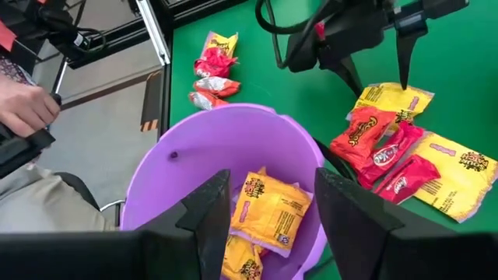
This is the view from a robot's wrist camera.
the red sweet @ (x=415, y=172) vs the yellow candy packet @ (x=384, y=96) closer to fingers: the red sweet
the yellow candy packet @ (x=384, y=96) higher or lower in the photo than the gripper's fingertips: higher
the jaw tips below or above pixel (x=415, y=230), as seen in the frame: above
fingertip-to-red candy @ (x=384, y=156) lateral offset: right by 14 cm
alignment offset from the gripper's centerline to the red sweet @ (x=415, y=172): right by 16 cm / down by 7 cm
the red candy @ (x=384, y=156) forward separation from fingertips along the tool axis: 16 cm
